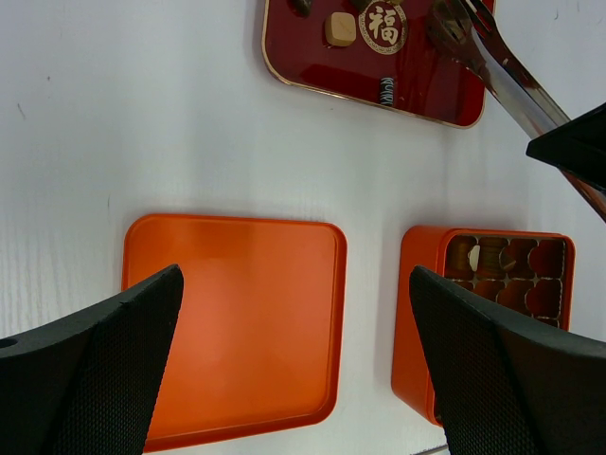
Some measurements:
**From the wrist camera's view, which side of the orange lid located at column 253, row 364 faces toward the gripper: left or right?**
right

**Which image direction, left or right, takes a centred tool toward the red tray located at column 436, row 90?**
right

